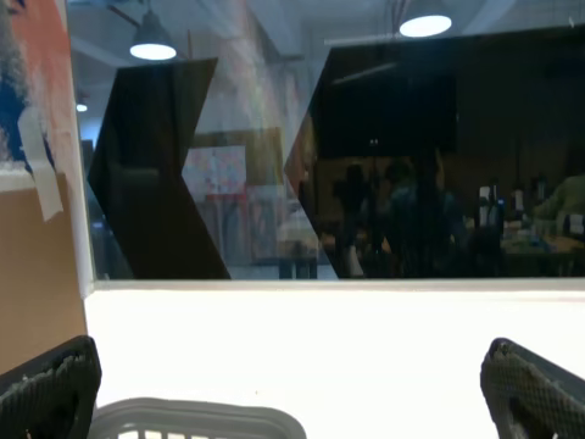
What's the z-distance of pixel (x=315, y=326) from the camera?
(A) 71.0 cm
(B) 145.4 cm
=> (A)
What's the z-distance of pixel (x=525, y=35) from the camera?
(A) 62.4 cm
(B) 40.2 cm
(C) 150.7 cm
(D) 97.0 cm
=> (A)
What's the z-distance of pixel (x=357, y=331) from the camera?
(A) 33.7 cm
(B) 69.9 cm
=> (B)
What's the z-distance of pixel (x=430, y=399) from the camera?
(A) 138.6 cm
(B) 275.8 cm
(C) 35.0 cm
(D) 69.6 cm
=> (D)
What's the z-distance of pixel (x=78, y=105) from the camera?
(A) 210.3 cm
(B) 126.5 cm
(C) 76.1 cm
=> (C)
What's the z-distance of pixel (x=424, y=296) from the camera?
(A) 253.1 cm
(B) 489.7 cm
(C) 67.6 cm
(D) 130.8 cm
=> (C)
I want to know how far pixel (x=101, y=153) is from the camera.
(A) 41.3 cm
(B) 143.1 cm
(C) 76.9 cm
=> (C)
